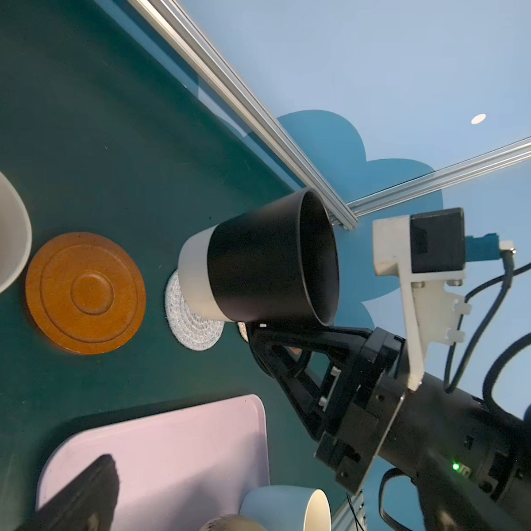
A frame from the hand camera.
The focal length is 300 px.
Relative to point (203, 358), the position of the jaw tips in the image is lower.
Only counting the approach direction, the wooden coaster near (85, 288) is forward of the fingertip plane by 18.8 cm.
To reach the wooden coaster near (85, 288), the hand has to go left.
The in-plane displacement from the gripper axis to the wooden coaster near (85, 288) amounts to 16.4 cm left and 3.2 cm down.
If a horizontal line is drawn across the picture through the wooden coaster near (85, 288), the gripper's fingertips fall below it.
